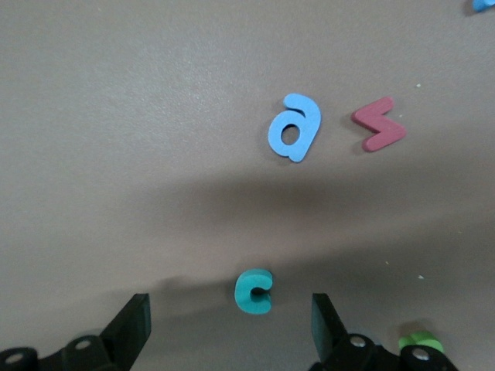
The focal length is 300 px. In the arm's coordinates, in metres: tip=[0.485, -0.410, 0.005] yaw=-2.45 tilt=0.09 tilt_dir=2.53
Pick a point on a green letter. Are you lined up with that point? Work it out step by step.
Green letter: at (419, 338)
Where the gripper would land: (231, 291)
Gap right in the image ≈ 0.113 m
Gap up in the image ≈ -0.034 m
Image right, in the arm's axes = (cos(yaw), sin(yaw)) = (cos(-2.45), sin(-2.45)) = (-0.770, -0.638)
Image up, in the arm's axes = (-sin(yaw), cos(yaw)) = (0.638, -0.770)
Move = gap right * image right + gap up * image up = 0.113 * (-0.770, -0.638) + (-0.034) * (0.638, -0.770) = (-0.109, -0.046) m
Target = tip + move = (0.485, -0.410) + (-0.109, -0.046) = (0.376, -0.456) m
Length of the move = sqrt((-0.109)^2 + (-0.046)^2) = 0.118 m
Lined up (within 0.02 m)? 0.118 >= 0.02, so no
